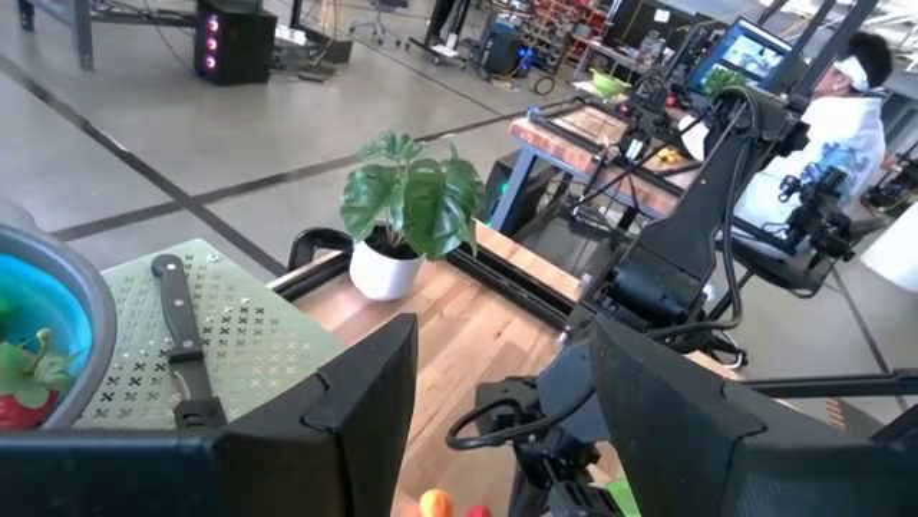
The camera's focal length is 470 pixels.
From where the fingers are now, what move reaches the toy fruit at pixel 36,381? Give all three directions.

Left by 22 cm, down by 8 cm, forward by 10 cm.

